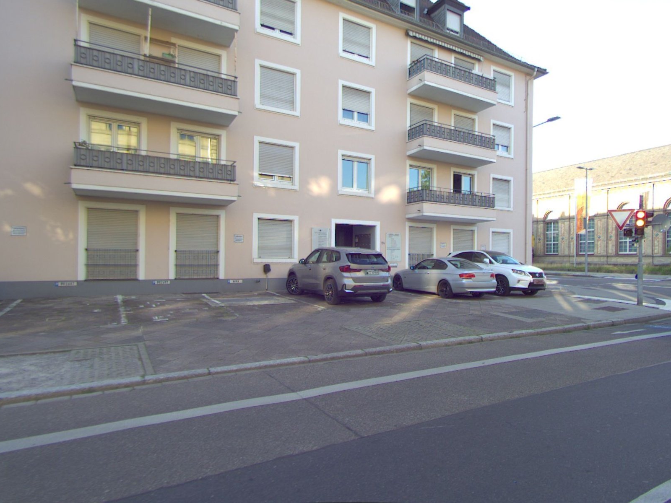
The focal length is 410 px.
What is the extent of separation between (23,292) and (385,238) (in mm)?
12403

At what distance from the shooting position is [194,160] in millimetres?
12928

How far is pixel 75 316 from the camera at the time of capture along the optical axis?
29.0 ft

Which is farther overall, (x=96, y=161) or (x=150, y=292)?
(x=150, y=292)

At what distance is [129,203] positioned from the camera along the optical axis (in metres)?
13.1

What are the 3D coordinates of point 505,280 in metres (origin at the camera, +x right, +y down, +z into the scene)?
(6.29, 1.03, 15.00)

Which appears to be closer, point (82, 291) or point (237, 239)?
point (82, 291)

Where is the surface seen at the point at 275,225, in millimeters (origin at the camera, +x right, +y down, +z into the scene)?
(-2193, -928, 15447)

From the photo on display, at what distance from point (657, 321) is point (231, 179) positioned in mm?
12582

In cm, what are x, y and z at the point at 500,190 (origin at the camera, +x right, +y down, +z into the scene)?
(866, -305, 2125)

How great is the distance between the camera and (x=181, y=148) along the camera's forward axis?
46.7 ft

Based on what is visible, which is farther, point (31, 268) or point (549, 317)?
point (31, 268)

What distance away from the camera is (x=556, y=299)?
13.1 meters

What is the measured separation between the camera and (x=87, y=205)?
41.6 feet

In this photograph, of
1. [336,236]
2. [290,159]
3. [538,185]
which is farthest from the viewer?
[538,185]

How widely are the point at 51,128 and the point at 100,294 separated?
4.79 meters

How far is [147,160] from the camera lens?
12.3 metres

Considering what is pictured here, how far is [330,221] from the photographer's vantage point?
1644 cm

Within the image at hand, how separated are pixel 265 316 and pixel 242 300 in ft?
7.12

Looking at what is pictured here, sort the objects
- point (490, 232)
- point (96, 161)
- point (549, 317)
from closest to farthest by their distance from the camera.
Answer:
point (549, 317), point (96, 161), point (490, 232)

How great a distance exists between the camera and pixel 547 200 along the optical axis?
181ft

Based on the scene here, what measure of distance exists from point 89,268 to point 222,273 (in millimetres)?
3880

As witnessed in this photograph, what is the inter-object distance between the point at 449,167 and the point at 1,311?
17008mm
